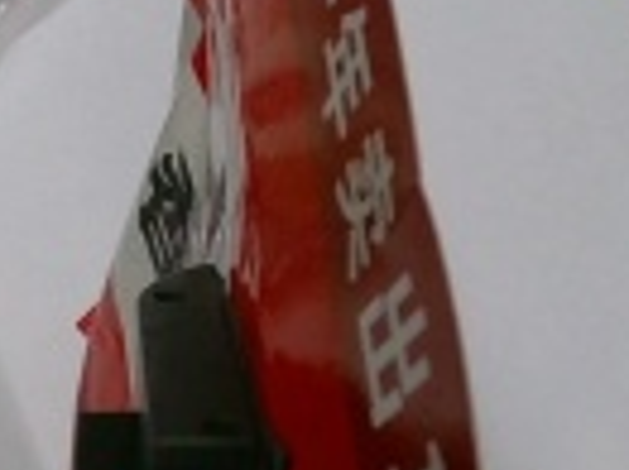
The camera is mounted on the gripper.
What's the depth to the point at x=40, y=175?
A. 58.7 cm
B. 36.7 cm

B

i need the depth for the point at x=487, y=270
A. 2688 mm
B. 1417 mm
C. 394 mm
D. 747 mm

C

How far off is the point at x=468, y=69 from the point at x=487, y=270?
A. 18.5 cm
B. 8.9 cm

B

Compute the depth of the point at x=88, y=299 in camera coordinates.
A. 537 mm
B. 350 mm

B

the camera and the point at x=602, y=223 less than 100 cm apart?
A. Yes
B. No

A

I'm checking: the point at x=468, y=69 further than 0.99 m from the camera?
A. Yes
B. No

B

